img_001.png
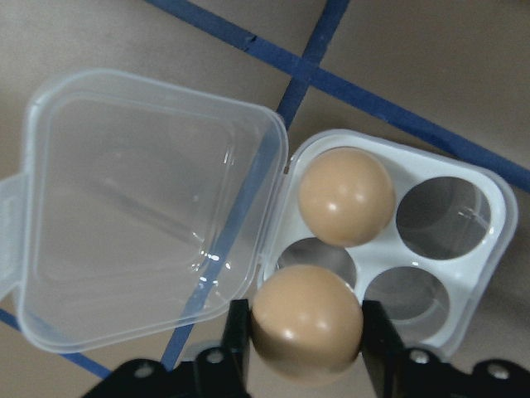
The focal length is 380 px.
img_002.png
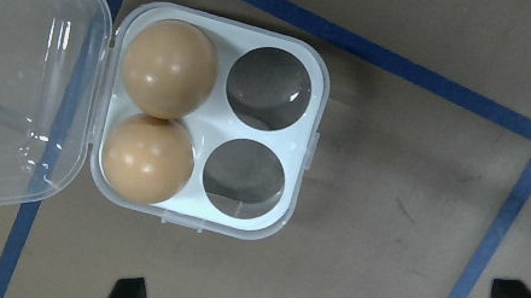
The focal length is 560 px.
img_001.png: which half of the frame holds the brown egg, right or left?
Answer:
Right
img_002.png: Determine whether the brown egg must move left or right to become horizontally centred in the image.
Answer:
Right
